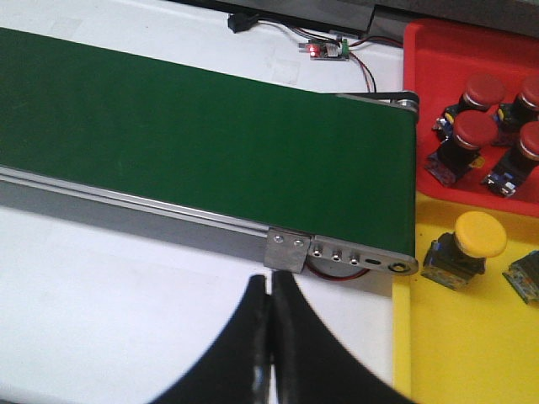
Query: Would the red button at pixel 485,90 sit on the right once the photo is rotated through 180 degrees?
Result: no
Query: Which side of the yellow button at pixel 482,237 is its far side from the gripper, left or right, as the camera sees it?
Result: right
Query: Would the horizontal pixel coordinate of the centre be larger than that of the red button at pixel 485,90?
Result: no
